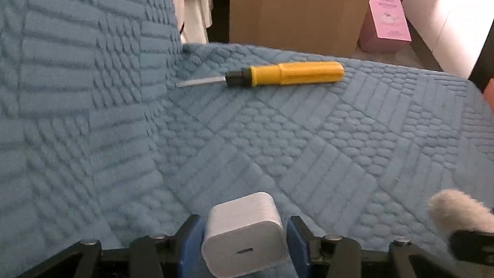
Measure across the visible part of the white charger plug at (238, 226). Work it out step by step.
True size ≈ 3.9 cm
Opposite edges: (230, 200), (252, 273)
Apparent size = sqrt((252 - 230)^2 + (273 - 200)^2) = 76 px
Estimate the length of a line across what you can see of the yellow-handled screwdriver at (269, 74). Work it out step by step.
True size ≈ 14.4 cm
Opposite edges: (197, 78), (344, 70)
Apparent size = sqrt((344 - 197)^2 + (78 - 70)^2) = 147 px
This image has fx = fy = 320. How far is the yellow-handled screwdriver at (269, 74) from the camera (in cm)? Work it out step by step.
Distance from the camera = focal length * true size / apparent size = 320 * 14.4 / 147 = 31.3 cm
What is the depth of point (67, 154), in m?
0.146
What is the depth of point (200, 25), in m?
0.609
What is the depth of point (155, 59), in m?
0.249
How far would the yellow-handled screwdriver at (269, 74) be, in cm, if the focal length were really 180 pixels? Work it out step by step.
Distance from the camera = focal length * true size / apparent size = 180 * 14.4 / 147 = 17.6 cm
